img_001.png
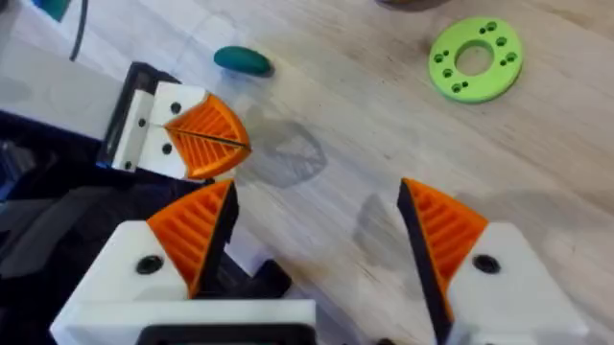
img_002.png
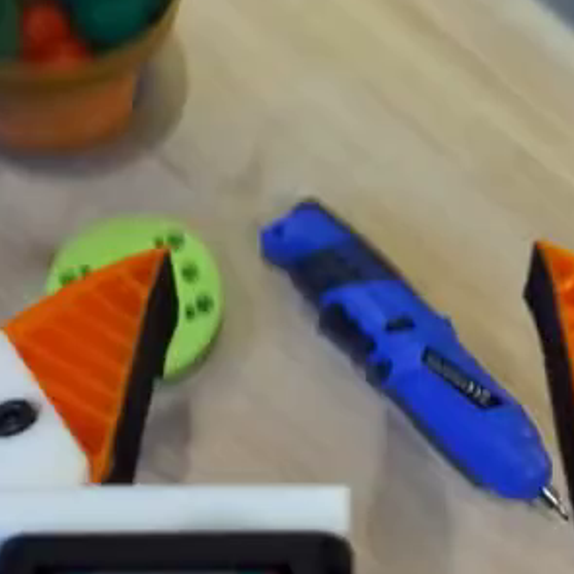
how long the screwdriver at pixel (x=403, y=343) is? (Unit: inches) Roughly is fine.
About 9 inches.
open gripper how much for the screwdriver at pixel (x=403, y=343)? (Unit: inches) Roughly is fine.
About 2 inches.
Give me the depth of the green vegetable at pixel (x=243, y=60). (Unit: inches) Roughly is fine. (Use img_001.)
About 18 inches.
